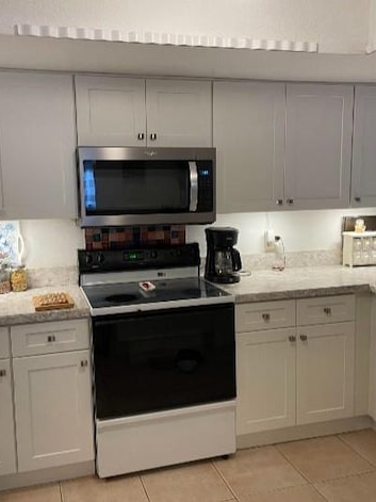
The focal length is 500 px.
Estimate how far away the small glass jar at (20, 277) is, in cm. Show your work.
Opposite edges: (18, 265), (18, 292)
Actual span ≈ 15.1 cm
Apparent span = 292 - 265 = 27 px
Distance = focal length × actual span / apparent span = 500 × 15.1 / 27 = 279.6 cm
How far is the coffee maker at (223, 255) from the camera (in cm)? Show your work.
Opposite edges: (223, 226), (222, 283)
Actual span ≈ 33.7 cm
Apparent span = √((223 - 222)² + (283 - 226)²) = 57 px
Distance = focal length × actual span / apparent span = 500 × 33.7 / 57 = 295.6 cm
